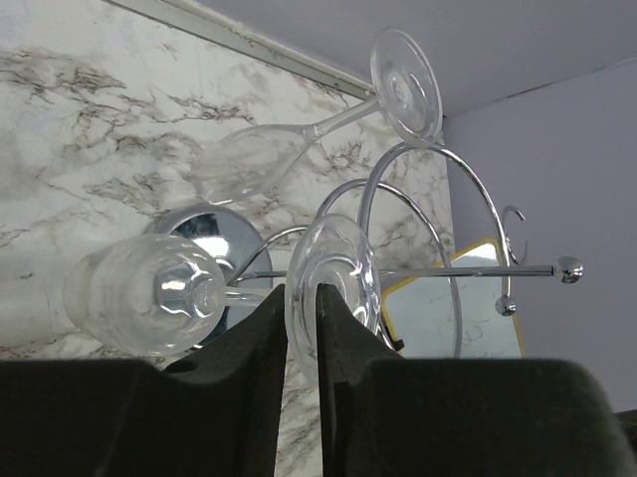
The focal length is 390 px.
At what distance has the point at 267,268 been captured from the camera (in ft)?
1.367

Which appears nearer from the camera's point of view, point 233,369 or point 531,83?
point 233,369

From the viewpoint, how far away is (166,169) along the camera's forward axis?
0.362 metres

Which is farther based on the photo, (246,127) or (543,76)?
(543,76)

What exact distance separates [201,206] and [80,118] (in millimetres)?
118

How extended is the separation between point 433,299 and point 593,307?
1.192 feet

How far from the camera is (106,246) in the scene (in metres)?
0.317

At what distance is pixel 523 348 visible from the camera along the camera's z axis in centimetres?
66.5

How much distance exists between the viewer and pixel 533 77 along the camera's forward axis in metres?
0.697

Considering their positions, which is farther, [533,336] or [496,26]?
[533,336]

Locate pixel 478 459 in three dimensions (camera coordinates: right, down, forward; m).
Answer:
(0.012, 0.016, 0.028)

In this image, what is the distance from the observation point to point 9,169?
27.4cm

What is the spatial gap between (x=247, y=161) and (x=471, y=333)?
0.440 metres

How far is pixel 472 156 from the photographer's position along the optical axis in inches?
33.37

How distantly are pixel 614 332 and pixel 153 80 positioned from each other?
826 mm

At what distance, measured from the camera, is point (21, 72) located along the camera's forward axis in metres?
0.284

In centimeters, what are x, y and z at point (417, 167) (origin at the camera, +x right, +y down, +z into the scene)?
(18.0, -14.4, 73.7)

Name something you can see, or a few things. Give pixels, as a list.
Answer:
- clear wine glass (150, 292)
